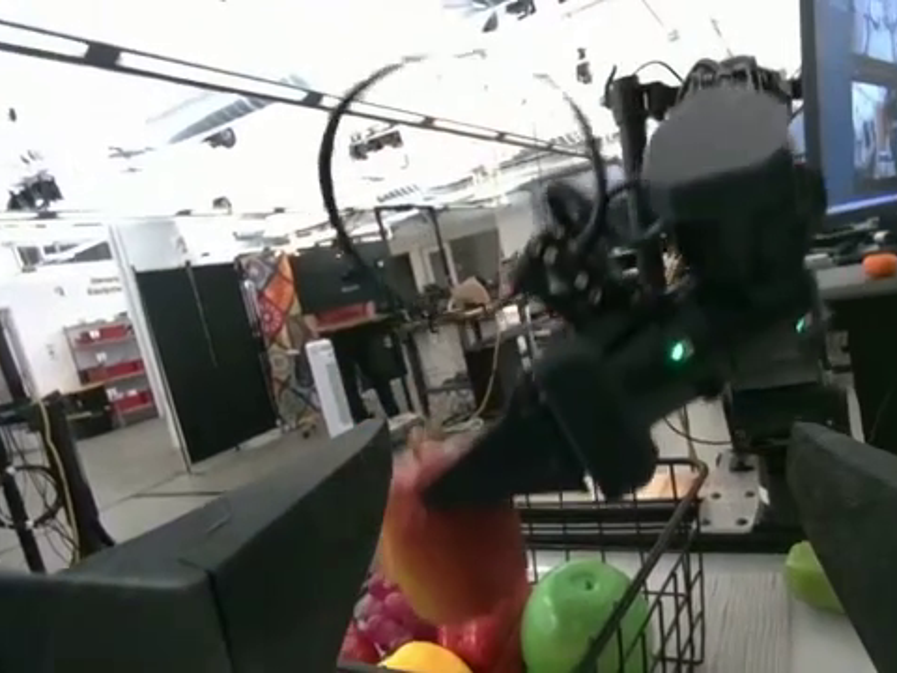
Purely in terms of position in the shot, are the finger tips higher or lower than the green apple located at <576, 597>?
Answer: higher
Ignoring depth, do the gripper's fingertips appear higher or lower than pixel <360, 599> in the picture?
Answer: higher
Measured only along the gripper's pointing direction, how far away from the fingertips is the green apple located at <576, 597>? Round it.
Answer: 18 cm
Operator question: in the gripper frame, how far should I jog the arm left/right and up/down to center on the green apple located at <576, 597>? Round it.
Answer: right by 1 cm and down by 20 cm
